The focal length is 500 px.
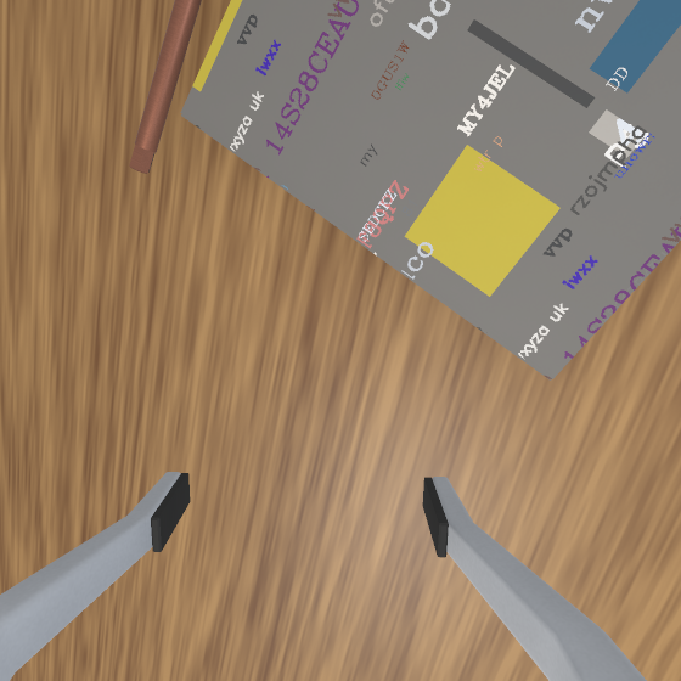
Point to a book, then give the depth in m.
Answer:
(470, 145), 0.169 m

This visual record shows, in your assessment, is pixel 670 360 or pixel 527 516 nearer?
pixel 670 360

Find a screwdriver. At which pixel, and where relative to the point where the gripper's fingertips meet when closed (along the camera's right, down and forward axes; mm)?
[164,83], offset (-61, -149, 49)

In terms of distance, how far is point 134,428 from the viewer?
270mm

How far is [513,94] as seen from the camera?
0.162m

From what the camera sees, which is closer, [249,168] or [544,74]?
[544,74]

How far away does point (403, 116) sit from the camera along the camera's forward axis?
17.3cm

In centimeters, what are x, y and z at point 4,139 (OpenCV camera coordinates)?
(-16.8, -10.1, 25.0)

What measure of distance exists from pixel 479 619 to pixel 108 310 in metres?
0.237

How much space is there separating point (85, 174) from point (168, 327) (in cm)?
8.3

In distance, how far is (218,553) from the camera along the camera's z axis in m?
0.274

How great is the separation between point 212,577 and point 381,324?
177mm

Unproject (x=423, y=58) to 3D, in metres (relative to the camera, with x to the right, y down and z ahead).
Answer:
(0.028, -0.094, 0.167)

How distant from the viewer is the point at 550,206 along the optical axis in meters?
0.167

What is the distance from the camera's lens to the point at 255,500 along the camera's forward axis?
258 millimetres

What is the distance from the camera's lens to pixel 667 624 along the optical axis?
212 mm

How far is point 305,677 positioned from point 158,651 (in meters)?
0.096

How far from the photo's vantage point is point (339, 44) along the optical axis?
0.570ft

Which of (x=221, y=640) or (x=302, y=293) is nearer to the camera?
(x=302, y=293)
